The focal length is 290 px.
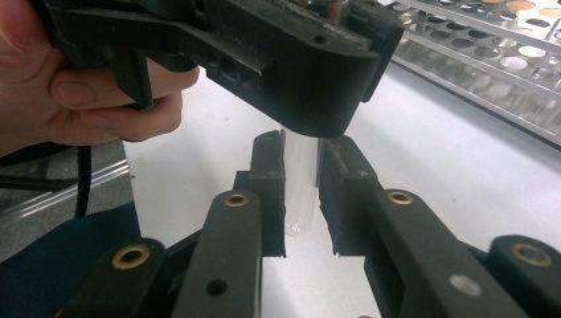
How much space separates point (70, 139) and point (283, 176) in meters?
0.151

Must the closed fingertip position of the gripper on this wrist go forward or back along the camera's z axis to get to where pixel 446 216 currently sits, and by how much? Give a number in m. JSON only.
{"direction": "forward", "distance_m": 0.083}

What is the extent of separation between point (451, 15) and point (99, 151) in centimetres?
147.7

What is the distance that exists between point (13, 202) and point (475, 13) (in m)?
1.630

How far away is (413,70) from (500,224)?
0.178m

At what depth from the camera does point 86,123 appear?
141mm

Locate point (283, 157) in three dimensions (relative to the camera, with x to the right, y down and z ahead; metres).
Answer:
(0.001, -0.001, 0.089)

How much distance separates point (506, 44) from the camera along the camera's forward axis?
227mm

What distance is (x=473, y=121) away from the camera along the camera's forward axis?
0.819ft

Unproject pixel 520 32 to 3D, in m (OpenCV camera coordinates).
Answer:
(0.169, -0.089, 0.201)

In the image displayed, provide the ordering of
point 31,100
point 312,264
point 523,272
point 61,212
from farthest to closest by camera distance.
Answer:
1. point 61,212
2. point 312,264
3. point 31,100
4. point 523,272

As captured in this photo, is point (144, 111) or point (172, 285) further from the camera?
point (144, 111)

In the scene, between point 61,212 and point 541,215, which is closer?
point 541,215

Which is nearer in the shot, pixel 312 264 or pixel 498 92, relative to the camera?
pixel 312 264

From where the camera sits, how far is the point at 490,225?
7.35 inches

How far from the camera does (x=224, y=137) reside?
28.0cm

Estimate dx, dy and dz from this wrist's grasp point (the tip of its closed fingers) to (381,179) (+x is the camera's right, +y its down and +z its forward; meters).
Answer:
(0.070, 0.010, 0.110)

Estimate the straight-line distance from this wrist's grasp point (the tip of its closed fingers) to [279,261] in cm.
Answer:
10.0

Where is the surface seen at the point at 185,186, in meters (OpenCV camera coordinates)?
(-0.080, 0.023, 0.245)

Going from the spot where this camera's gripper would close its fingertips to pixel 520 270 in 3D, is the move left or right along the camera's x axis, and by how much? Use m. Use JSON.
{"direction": "right", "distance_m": 0.036}

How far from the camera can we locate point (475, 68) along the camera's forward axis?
0.244m

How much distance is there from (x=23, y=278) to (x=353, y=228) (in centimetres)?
32.2

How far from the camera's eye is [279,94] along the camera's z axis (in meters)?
0.063

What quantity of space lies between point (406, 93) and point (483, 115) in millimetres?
69

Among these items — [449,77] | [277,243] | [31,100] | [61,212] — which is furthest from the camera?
[61,212]

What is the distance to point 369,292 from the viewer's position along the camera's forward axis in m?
0.171

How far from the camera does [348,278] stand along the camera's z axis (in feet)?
0.582
